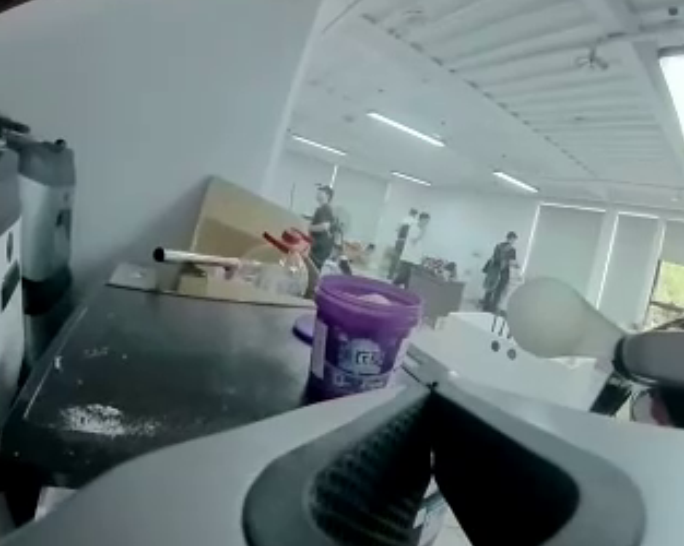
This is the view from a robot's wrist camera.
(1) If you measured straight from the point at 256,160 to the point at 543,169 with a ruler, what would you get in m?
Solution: 4.07m
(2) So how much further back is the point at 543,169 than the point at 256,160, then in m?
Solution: 2.28m
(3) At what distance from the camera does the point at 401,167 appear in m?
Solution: 4.58m
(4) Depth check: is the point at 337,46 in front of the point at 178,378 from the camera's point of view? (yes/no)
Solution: no
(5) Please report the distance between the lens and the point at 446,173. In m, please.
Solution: 4.39m
